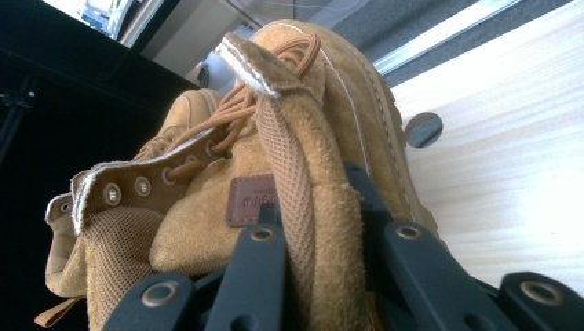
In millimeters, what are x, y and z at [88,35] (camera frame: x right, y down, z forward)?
(-719, -462, 1054)

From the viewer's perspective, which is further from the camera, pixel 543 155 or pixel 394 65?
pixel 394 65

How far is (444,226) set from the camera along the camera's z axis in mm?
333

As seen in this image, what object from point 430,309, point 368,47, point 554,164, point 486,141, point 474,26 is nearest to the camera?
point 430,309

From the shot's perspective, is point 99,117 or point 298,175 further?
point 99,117

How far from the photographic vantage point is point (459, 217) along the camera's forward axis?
0.32 meters

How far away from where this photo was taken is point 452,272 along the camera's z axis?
0.193 ft

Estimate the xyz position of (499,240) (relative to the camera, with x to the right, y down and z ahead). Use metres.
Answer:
(0.205, 0.074, 0.292)

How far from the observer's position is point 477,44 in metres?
1.02

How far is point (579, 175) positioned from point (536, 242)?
0.07m

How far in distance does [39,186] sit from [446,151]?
1.26 meters

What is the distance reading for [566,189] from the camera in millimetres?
267

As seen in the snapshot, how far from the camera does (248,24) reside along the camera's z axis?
1724 mm

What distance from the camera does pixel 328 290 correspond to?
0.216 feet

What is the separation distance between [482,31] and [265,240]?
126.2cm

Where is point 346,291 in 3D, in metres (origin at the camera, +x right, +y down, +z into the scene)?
(0.012, 0.028, 0.066)

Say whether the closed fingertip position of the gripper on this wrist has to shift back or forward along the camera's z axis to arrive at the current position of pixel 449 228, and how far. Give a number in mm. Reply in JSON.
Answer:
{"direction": "forward", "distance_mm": 216}

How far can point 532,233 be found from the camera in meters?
0.28

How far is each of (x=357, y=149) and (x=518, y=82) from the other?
0.987ft

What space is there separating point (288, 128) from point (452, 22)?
1.31 m

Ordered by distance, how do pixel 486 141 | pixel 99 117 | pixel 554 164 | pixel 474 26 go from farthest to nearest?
pixel 99 117, pixel 474 26, pixel 486 141, pixel 554 164

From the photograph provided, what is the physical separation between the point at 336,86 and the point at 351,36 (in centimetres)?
149.9

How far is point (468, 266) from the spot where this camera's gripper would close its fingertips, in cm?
27.6

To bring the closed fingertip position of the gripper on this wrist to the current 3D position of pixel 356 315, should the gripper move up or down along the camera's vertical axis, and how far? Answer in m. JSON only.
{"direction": "down", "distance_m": 0.026}

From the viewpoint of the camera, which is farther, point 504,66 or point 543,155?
point 504,66

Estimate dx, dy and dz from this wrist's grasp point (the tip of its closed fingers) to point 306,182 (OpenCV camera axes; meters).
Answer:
(-0.005, -0.002, -0.037)

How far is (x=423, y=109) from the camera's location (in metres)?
0.39
